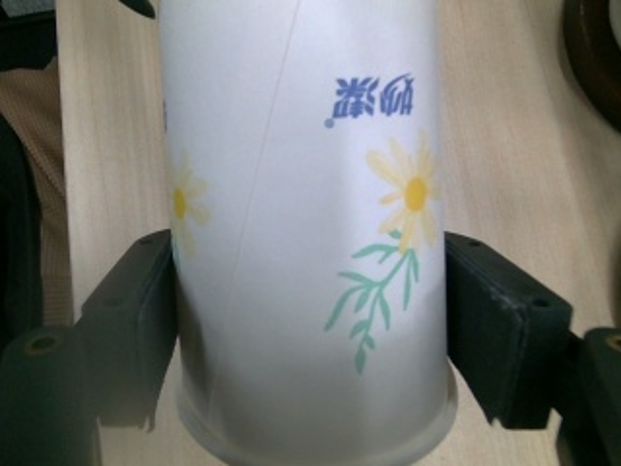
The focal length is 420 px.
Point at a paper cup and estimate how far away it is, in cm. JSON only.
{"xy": [303, 80], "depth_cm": 5.5}
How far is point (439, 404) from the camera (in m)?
0.071
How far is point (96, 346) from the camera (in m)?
0.063
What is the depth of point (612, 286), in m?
0.145
